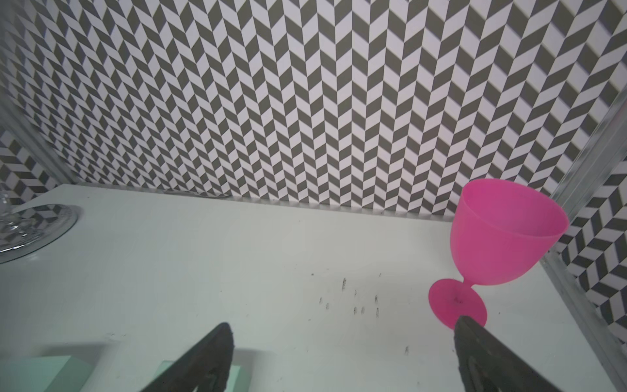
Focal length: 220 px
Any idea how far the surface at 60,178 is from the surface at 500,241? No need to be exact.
38 inches.
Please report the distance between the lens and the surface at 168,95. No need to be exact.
17 inches.
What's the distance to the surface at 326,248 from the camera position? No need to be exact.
16 inches.
